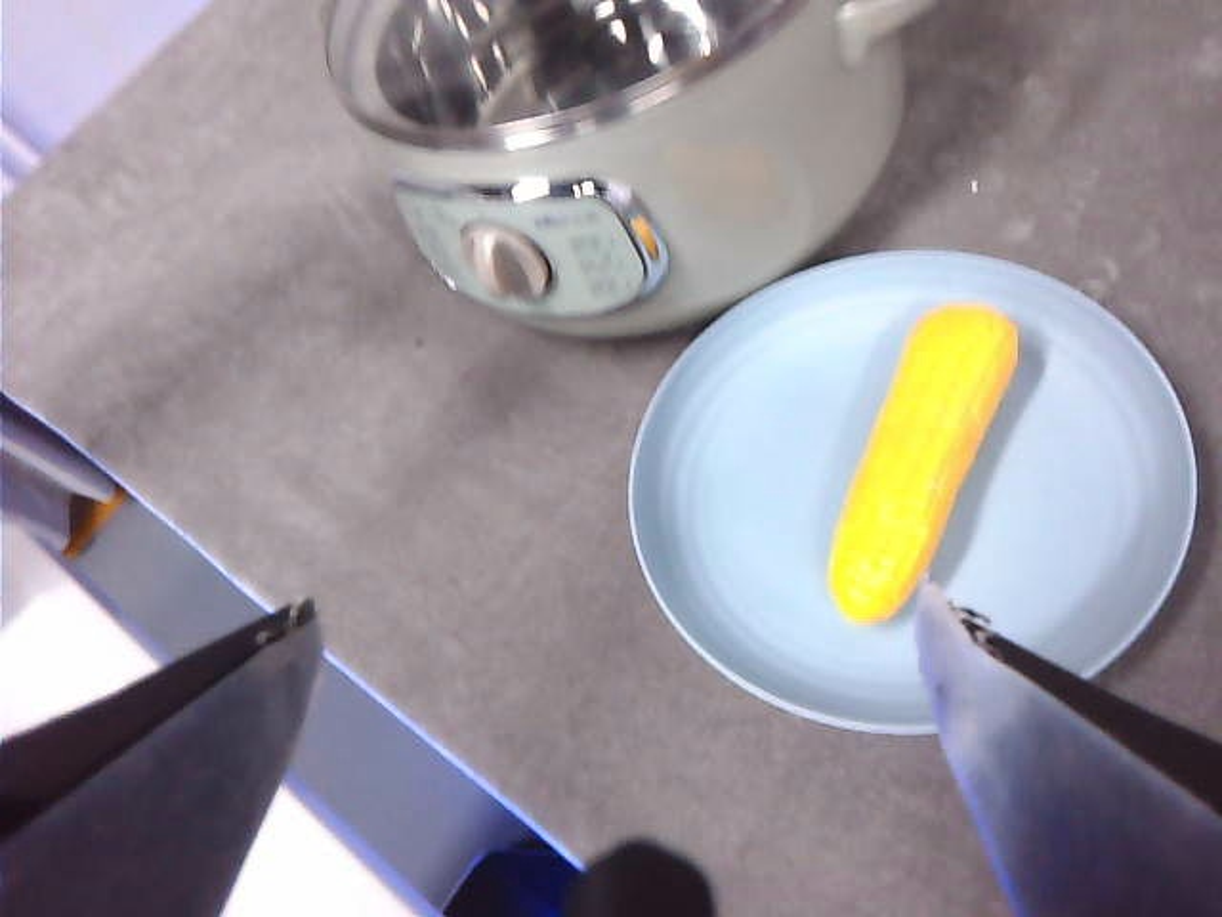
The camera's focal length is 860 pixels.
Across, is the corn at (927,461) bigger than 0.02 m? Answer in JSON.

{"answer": true}

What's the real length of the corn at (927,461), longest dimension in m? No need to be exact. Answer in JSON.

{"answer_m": 0.13}

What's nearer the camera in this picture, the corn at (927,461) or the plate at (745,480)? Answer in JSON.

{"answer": "corn"}

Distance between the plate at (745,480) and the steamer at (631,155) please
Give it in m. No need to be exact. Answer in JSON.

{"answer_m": 0.14}

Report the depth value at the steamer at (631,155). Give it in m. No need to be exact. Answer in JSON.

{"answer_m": 0.31}

